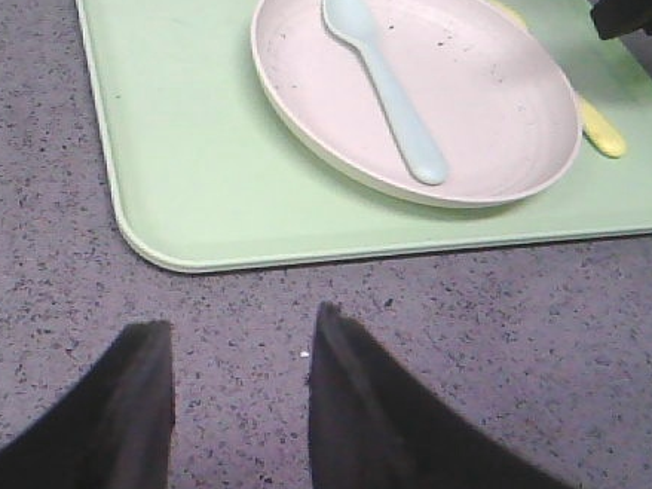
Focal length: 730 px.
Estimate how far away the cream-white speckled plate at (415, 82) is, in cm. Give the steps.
Actual size ≈ 19.4 cm
Edge pixels: (255, 12), (572, 161)
Apparent size = sqrt((572 - 255)^2 + (161 - 12)^2) = 350 px
Depth = focal length * actual size / apparent size = 730 * 19.4 / 350 = 40.5 cm
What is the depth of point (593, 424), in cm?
33.1
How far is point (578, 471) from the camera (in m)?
0.32
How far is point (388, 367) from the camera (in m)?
0.10
